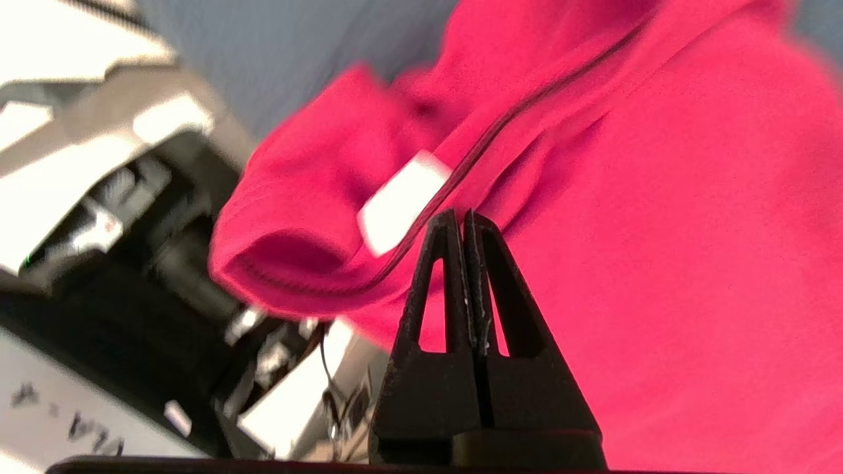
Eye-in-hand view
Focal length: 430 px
Input: wondering how long the small white label is
A) 6 centimeters
B) 2 centimeters
C) 11 centimeters
D) 4 centimeters
Output: D)
Input: Is the small white label small enough across to fit a 3 centimeters opening?
A) Yes
B) No
Output: A)
Input: How far is the small white label from where the picture was taken?
A) 24 centimeters
B) 8 centimeters
C) 14 centimeters
Output: C)
